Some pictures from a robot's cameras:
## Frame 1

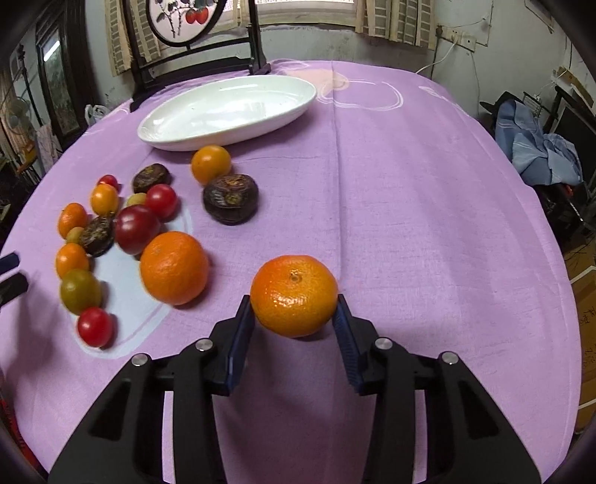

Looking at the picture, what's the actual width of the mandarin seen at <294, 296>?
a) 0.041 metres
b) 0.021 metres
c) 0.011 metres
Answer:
a
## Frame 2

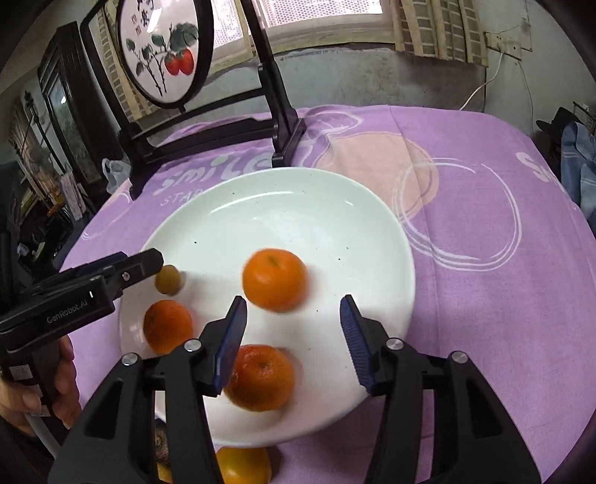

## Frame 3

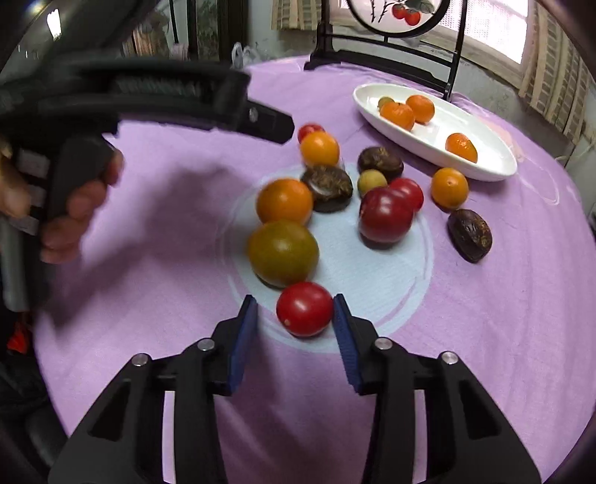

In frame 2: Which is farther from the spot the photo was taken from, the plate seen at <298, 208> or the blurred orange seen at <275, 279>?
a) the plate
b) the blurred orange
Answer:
a
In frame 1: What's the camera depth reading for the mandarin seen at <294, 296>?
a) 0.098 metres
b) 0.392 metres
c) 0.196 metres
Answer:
a
